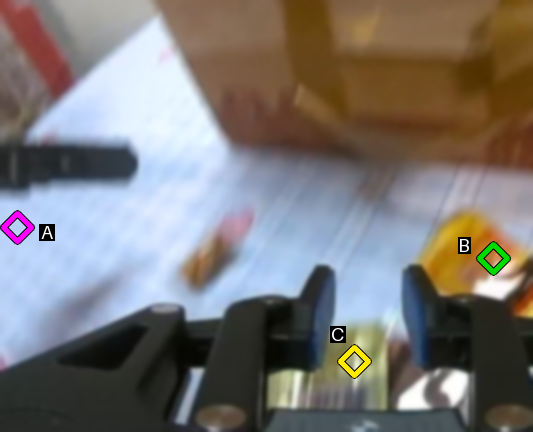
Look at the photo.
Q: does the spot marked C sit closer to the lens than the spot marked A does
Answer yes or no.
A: yes
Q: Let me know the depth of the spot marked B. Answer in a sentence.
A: I'd estimate 201 mm.
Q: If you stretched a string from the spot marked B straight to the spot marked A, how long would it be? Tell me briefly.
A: 385 mm
